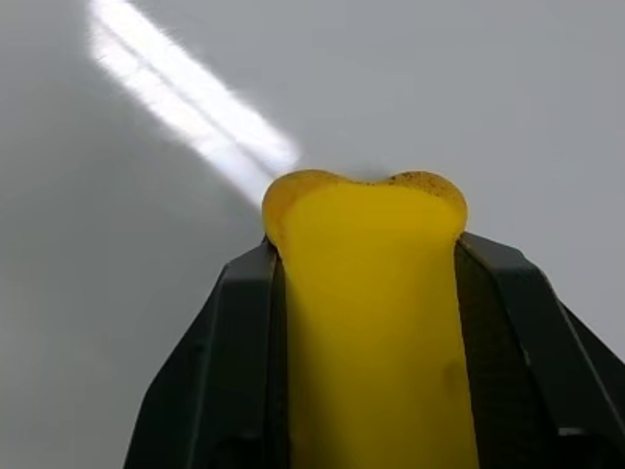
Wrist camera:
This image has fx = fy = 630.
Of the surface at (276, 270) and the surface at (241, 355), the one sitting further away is the surface at (276, 270).
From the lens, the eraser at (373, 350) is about 9cm away.
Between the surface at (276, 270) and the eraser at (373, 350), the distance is 2cm.
